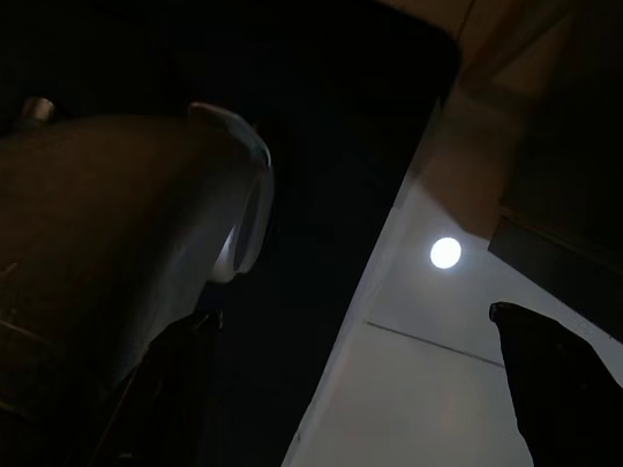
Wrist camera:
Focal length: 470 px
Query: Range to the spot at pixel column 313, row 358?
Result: The camera sees the spot at pixel column 313, row 358 at a depth of 661 mm.
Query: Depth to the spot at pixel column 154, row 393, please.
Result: The picture puts the spot at pixel column 154, row 393 at a depth of 73 mm.
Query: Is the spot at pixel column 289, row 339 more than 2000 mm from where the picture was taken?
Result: no
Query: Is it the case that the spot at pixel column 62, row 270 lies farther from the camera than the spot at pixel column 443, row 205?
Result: no
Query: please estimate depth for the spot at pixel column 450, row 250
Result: Seen from the camera, the spot at pixel column 450, row 250 lies at a depth of 648 mm.
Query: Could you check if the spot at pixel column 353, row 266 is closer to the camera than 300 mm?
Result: no
